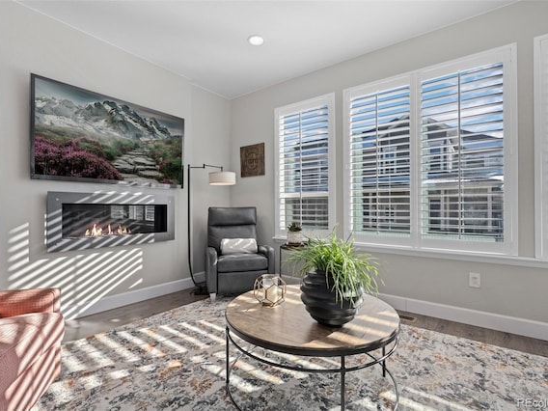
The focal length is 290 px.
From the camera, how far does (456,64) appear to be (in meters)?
2.77

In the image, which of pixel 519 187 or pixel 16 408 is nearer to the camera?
pixel 16 408

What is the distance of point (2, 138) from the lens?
2.38 m

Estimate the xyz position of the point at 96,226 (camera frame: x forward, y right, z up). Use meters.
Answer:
(2.99, -1.86, -0.22)

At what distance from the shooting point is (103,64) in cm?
304

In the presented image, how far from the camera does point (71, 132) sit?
2768 mm

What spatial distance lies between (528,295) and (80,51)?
4.68 meters

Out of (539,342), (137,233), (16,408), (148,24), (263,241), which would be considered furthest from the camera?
(263,241)

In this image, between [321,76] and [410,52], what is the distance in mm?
1042

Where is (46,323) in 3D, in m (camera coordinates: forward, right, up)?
(1.58, -1.26, -0.66)

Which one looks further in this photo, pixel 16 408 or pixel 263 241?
pixel 263 241

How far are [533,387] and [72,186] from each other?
3885 mm

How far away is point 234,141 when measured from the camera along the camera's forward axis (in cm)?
459

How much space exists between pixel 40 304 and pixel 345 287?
183 cm

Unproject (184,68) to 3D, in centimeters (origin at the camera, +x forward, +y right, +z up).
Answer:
(362, -113, 174)

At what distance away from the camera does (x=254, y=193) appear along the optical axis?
4.37 meters

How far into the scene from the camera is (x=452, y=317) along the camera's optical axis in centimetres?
274

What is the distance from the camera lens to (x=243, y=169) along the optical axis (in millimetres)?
4445

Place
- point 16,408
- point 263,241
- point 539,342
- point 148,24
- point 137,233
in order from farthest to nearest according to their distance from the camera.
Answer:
1. point 263,241
2. point 137,233
3. point 148,24
4. point 539,342
5. point 16,408

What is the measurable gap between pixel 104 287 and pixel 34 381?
1622 mm

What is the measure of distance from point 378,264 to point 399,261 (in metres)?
0.23

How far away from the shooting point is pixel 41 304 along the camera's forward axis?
1748 millimetres

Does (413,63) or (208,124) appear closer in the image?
(413,63)
